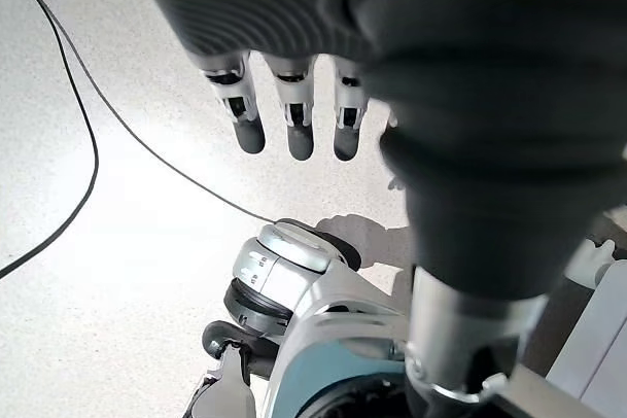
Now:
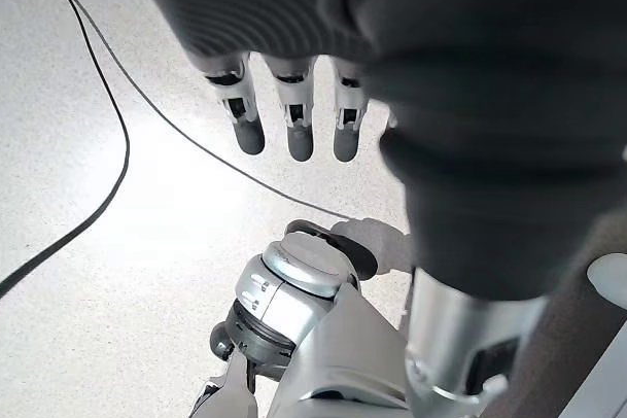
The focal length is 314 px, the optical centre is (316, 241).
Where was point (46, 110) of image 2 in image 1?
[28, 120]
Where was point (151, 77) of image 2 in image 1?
[134, 86]
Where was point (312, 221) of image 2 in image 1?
[297, 220]
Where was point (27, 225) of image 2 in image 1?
[9, 235]
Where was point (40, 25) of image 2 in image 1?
[21, 37]
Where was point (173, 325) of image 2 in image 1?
[162, 329]
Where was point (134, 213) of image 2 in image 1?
[120, 219]
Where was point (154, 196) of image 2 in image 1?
[140, 201]
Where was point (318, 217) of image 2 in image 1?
[303, 216]
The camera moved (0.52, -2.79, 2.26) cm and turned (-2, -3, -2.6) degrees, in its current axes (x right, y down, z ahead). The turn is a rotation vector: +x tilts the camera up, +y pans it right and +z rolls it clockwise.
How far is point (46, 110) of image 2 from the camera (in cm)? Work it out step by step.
Same point in image 1: (28, 120)
Lens distortion: too large to triangulate
Depth ≈ 59.4 cm
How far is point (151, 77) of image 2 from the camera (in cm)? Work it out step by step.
Same point in image 1: (134, 86)
Lens distortion: small
Without the rotation = (134, 86) rotated by (2, 3, 2.6) degrees = (160, 69)
Shift in x = 160 - 151 = 9 px, too small to triangulate
Depth ≈ 59.7 cm
